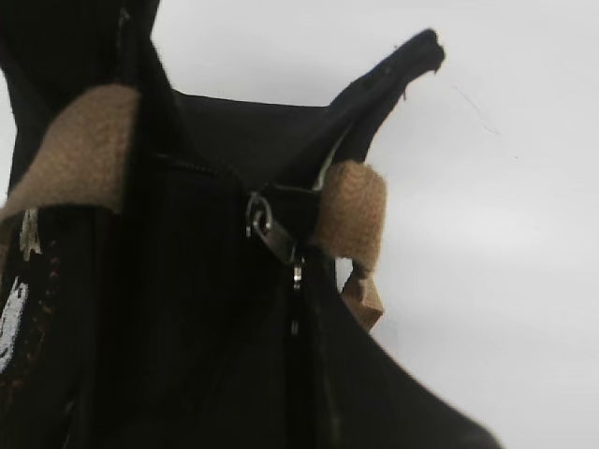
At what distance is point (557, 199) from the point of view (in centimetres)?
34.9

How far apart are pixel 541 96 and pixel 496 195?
0.089 meters

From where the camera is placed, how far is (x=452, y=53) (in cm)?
35.4

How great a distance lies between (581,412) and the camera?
12.67 inches

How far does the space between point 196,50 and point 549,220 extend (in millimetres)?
287

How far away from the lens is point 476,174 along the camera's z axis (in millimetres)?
343

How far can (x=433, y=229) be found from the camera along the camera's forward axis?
1.092 ft

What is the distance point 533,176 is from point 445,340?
14.1 cm

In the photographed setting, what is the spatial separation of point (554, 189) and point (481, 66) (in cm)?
10.9

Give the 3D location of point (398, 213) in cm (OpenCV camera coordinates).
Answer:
(7.0, 0.4, 33.1)

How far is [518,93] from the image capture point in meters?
0.358

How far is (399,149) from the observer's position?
33.8 centimetres

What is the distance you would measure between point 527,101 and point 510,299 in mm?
153

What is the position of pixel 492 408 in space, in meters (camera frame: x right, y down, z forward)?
(0.132, 0.139, 0.319)

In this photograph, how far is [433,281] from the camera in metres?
0.328

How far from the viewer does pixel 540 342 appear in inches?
13.05

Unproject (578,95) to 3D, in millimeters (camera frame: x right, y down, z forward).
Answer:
(219, -88, 365)

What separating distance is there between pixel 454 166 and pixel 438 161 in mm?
13
